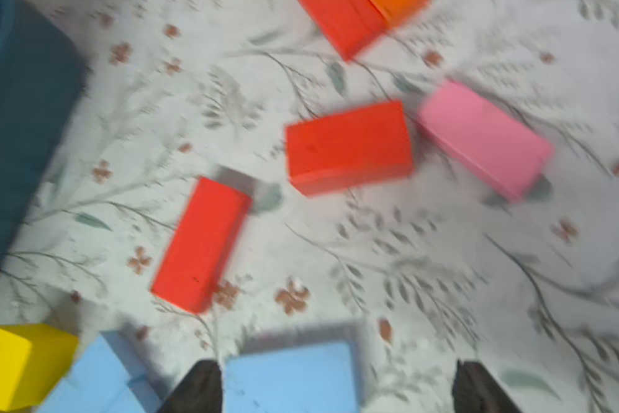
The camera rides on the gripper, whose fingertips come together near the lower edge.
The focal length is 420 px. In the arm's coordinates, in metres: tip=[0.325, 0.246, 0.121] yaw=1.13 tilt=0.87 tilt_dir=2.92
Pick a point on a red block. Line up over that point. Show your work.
Red block: at (208, 228)
Where the gripper would land: (397, 360)
Error right in the picture ~ -0.093 m
Error up in the picture ~ 0.056 m
Picture right, in the arm's axes = (cos(yaw), sin(yaw)) = (cos(1.13), sin(1.13)) = (0.427, 0.904)
Picture up, in the arm's axes = (-sin(yaw), cos(yaw)) = (-0.904, 0.427)
Move = error right * picture right + error up * picture up = -0.093 * (0.427, 0.904) + 0.056 * (-0.904, 0.427) = (-0.090, -0.060) m
Target = tip + move = (0.325, 0.246) + (-0.090, -0.060) = (0.235, 0.186) m
Length of the move = sqrt((-0.090)**2 + (-0.060)**2) = 0.108 m
Lined up before the move (within 0.02 m)? 0.108 >= 0.02, so no
